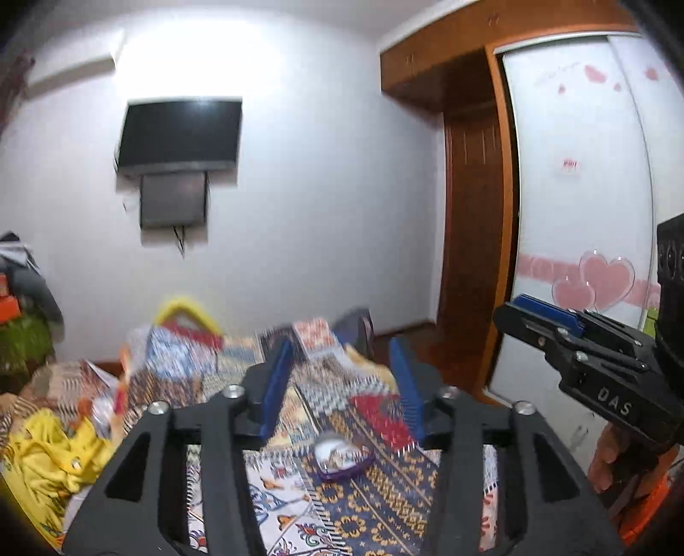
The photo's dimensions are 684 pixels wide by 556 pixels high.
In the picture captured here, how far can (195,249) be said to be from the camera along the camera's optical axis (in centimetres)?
132.3

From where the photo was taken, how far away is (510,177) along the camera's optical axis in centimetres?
99.8

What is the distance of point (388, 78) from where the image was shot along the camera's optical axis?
5.306ft

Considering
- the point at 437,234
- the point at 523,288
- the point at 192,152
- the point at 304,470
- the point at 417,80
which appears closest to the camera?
the point at 304,470

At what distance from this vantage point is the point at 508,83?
0.885m

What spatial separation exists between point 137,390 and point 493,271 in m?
2.112

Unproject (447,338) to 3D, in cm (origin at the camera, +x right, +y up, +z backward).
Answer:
(93.2, -55.5, -217.2)

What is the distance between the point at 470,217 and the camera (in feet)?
6.264

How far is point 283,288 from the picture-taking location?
1.642 m

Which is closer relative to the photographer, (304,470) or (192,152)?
(304,470)

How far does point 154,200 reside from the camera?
109.0cm

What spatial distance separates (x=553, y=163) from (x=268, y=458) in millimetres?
1435

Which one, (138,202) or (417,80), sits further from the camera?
(417,80)

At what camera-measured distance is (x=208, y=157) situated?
1.202 m

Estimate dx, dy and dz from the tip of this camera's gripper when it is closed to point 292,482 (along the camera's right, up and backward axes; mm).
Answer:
(-79, -288, -183)

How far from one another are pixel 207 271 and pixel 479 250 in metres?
1.916

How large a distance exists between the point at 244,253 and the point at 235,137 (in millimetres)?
686

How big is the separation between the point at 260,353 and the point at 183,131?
1.237 m

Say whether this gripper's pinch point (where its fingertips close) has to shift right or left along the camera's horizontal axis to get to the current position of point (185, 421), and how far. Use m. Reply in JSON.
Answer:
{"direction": "left", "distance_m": 0.053}

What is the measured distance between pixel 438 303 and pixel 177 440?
2447mm

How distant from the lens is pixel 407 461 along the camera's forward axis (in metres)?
0.341

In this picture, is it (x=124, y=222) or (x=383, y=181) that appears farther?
(x=383, y=181)

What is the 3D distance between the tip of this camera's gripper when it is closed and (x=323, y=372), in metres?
0.721

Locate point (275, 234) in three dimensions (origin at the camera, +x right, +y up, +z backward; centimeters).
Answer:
(-40.8, 25.7, -155.5)

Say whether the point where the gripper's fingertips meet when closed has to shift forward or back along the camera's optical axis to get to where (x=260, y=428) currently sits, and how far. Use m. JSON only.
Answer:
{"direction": "back", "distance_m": 0.058}

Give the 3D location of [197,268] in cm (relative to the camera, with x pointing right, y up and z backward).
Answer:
(-83.5, 4.3, -134.9)

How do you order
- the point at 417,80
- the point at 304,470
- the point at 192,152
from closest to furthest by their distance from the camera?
1. the point at 304,470
2. the point at 192,152
3. the point at 417,80
